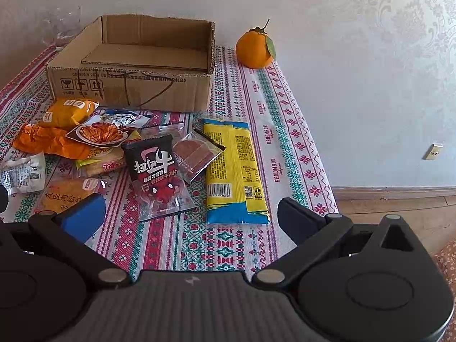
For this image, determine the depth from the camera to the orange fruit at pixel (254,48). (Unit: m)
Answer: The depth is 0.521 m.
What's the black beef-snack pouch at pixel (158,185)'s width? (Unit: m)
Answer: Somewhere near 0.051 m.
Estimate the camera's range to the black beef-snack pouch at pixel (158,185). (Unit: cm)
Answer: 26.7 cm, roughly.
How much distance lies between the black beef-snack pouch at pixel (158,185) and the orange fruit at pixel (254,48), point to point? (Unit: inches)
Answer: Roughly 14.9 in in a straight line.
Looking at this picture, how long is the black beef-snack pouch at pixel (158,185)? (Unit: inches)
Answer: It's 3.3 in long.
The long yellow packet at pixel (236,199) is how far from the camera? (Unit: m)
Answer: 0.276 m from the camera.
